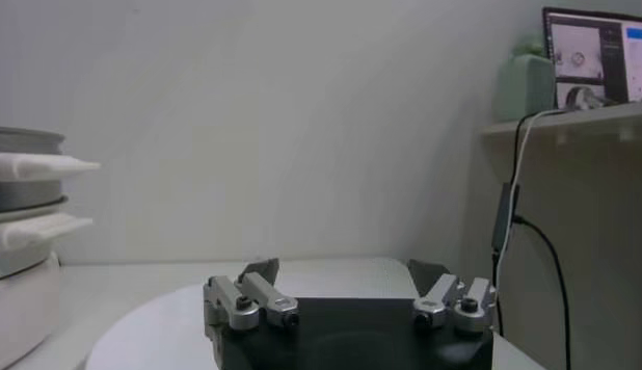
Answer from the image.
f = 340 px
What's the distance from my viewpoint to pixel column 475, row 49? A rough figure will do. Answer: 75 centimetres
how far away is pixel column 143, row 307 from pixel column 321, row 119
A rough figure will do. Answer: 46 centimetres
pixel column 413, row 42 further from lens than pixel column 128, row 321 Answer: yes
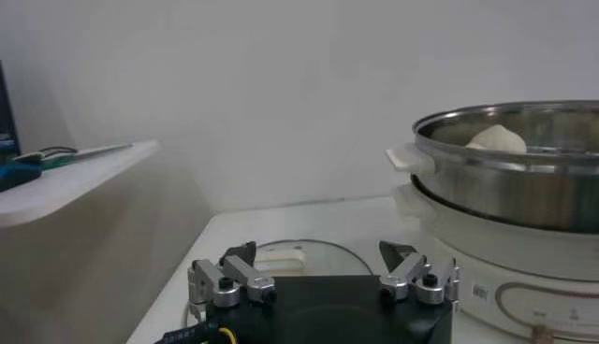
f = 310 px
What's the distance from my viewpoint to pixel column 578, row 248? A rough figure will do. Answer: 28 centimetres
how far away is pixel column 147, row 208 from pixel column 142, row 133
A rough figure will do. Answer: 19 centimetres
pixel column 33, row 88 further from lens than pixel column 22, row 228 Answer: no
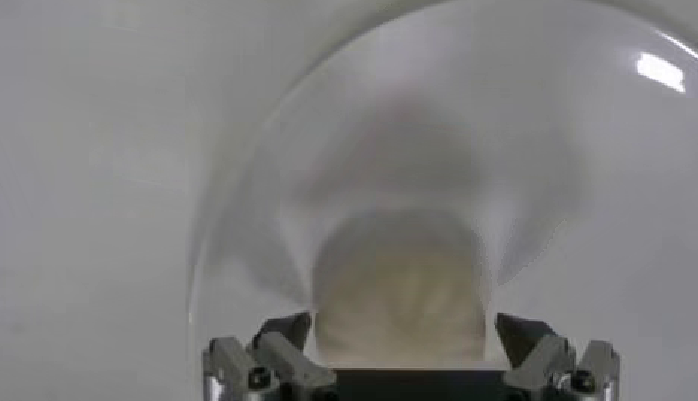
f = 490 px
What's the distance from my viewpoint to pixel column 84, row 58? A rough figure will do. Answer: 25 centimetres
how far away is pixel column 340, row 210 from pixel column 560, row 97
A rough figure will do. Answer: 12 centimetres
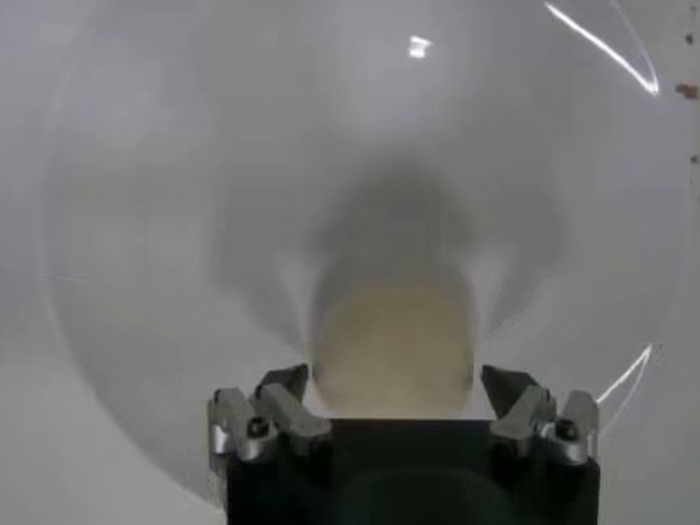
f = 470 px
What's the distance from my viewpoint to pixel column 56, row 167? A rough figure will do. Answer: 23 centimetres
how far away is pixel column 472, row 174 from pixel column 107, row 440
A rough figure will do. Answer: 24 centimetres
